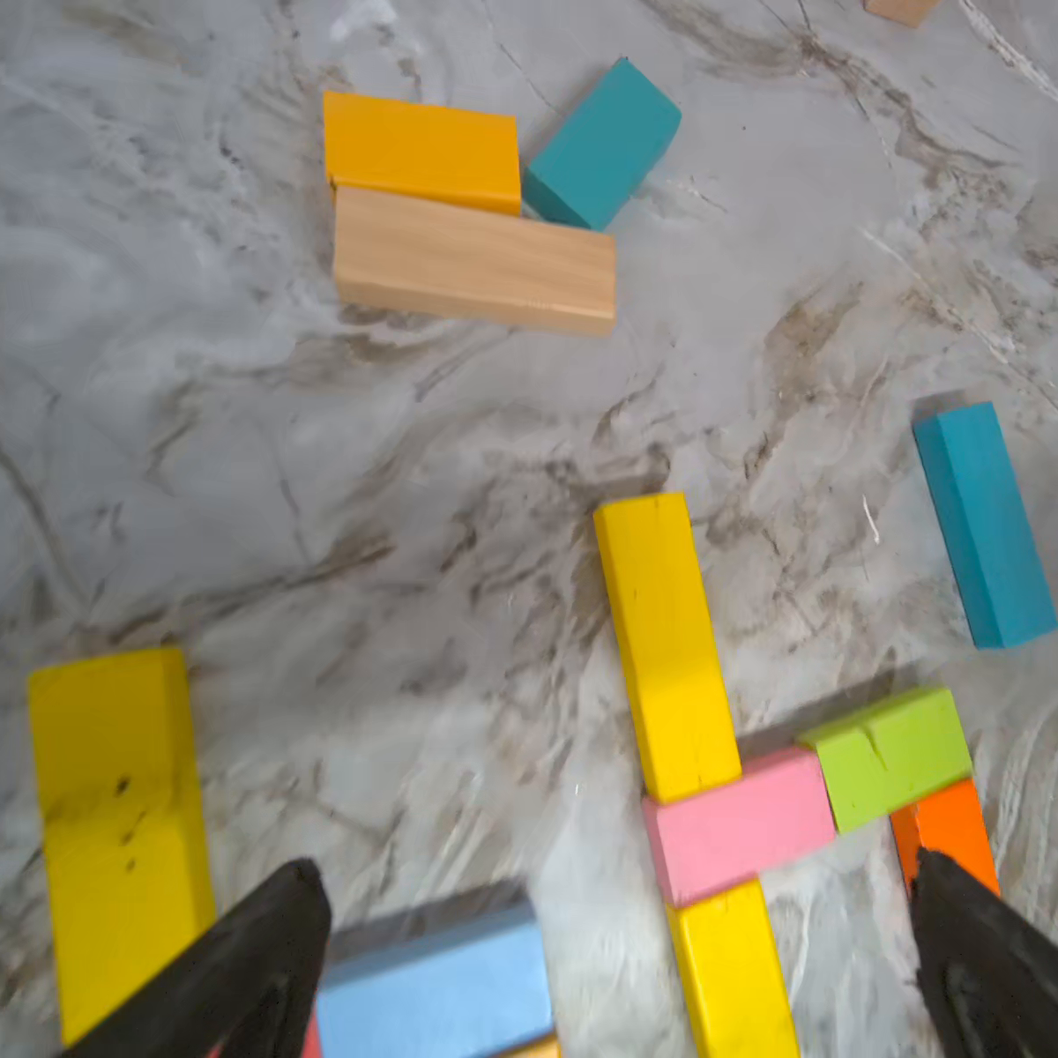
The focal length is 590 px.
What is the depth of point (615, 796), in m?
0.194
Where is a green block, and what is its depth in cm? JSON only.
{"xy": [893, 751], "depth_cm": 20.6}
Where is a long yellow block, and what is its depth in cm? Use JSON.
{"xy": [111, 707], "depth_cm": 15.0}
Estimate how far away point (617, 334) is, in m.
0.214
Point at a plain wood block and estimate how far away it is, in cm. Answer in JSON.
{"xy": [423, 255], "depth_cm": 18.6}
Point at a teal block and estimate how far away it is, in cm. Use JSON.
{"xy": [611, 141], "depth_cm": 20.7}
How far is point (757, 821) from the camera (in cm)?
19.0
